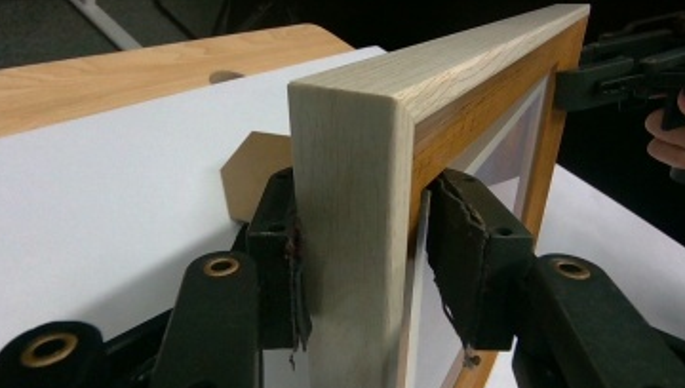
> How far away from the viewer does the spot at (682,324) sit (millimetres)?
377
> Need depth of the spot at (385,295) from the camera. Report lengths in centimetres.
8.0
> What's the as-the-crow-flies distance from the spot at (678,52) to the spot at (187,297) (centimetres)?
28.8
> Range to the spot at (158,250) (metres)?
0.238
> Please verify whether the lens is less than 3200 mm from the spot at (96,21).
yep
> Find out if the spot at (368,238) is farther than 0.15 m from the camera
nope
